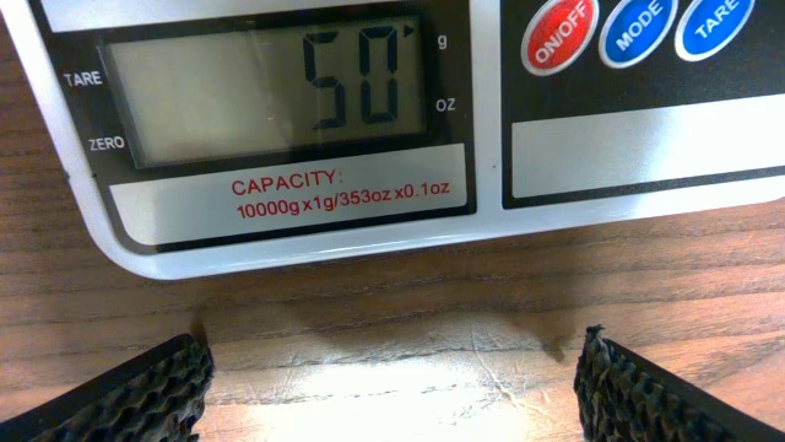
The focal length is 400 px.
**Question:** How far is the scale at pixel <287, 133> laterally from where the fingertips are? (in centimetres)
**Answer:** Left: 1.8 cm

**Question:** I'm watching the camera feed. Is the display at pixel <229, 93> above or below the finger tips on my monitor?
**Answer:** Above

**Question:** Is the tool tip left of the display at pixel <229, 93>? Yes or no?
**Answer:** No

